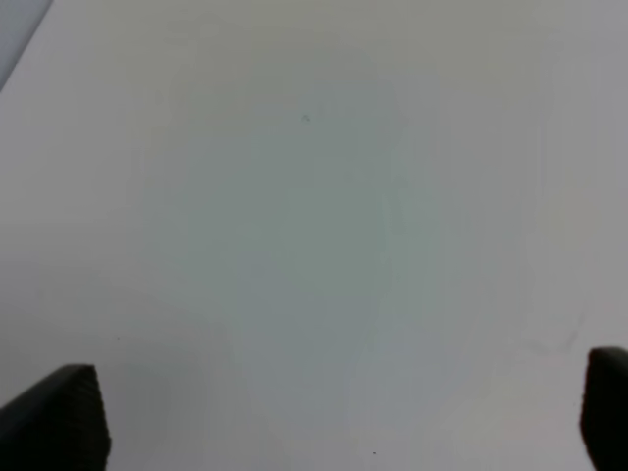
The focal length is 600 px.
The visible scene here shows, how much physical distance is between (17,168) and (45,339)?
0.134 metres

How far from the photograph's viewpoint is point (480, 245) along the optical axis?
0.394 m

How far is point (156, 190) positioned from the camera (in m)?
0.406

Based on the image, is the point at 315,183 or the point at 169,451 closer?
the point at 169,451

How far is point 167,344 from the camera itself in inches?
13.49

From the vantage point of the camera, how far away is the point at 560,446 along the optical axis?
32.2 cm

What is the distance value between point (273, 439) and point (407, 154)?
22.4 centimetres

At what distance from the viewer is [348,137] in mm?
442

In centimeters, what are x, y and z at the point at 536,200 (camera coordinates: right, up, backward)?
(15.5, 2.1, -41.8)

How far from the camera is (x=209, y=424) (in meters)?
0.318

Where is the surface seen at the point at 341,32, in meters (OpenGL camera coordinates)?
(0.025, 0.167, -0.505)

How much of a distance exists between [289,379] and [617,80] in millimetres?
368

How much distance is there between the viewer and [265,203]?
15.94 inches

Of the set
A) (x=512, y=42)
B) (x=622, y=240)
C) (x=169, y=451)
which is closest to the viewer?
(x=169, y=451)

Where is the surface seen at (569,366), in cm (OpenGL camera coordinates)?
(14.8, -7.8, -34.8)

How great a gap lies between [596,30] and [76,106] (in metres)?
0.438

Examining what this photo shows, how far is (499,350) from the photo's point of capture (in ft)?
1.154

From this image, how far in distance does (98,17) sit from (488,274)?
372mm

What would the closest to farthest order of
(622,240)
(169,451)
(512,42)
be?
(169,451)
(622,240)
(512,42)

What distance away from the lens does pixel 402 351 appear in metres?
0.348

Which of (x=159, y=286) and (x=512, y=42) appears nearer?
(x=159, y=286)

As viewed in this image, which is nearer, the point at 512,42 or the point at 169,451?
the point at 169,451

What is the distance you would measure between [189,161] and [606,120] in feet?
1.047
